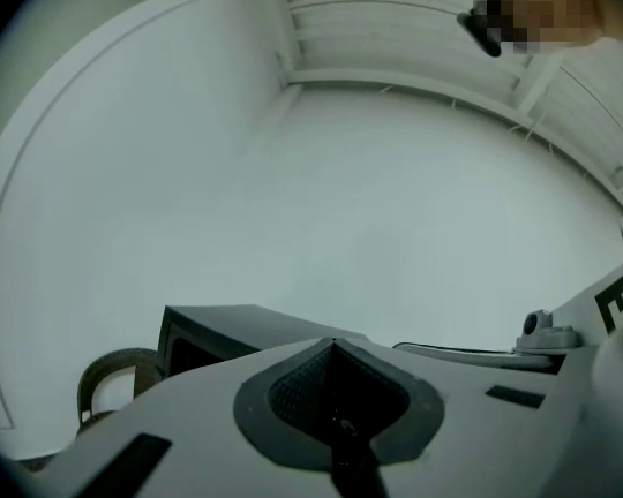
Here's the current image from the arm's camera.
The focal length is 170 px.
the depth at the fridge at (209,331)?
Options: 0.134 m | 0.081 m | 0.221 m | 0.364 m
0.221 m
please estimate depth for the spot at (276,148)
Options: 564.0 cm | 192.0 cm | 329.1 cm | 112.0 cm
112.0 cm
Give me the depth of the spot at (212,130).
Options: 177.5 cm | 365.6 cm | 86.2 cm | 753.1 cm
86.2 cm
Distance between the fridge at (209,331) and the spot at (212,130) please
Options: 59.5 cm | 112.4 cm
112.4 cm
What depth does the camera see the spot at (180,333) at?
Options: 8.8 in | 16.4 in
8.8 in
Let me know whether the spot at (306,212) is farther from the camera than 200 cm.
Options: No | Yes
No
